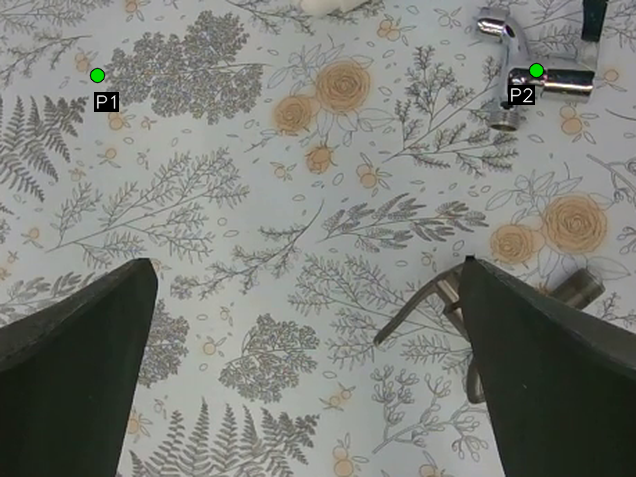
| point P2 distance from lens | 0.341 meters |
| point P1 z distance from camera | 0.423 meters |
